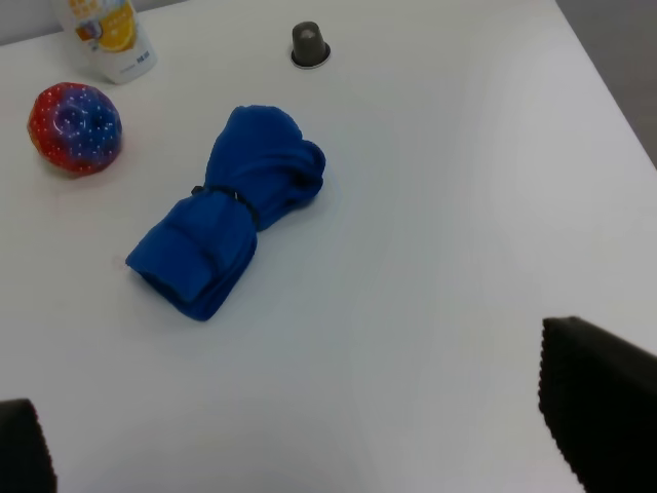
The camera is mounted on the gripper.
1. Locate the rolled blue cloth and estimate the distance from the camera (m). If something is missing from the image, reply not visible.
230,250, 0.381 metres
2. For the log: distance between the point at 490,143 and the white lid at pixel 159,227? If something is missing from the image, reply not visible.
not visible
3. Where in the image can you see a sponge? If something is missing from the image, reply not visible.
not visible
